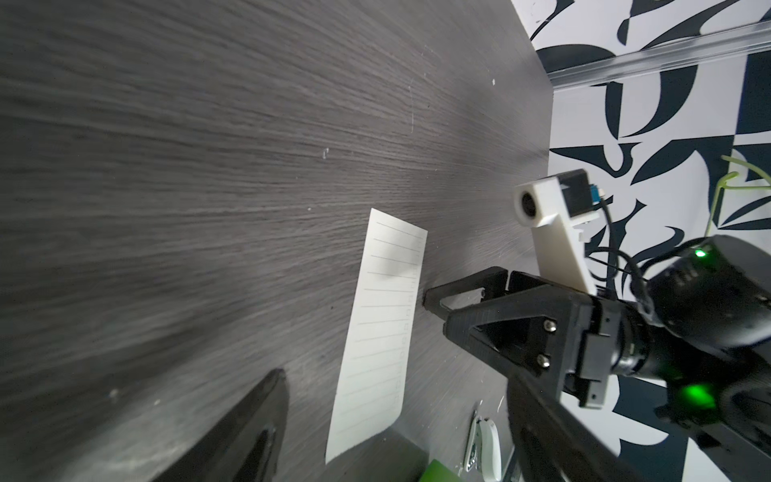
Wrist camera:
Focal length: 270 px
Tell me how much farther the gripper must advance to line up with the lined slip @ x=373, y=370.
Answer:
About 0.060 metres
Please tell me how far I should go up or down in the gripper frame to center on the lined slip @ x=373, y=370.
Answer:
0.072 metres down
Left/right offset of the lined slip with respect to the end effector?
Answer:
0.013 metres left
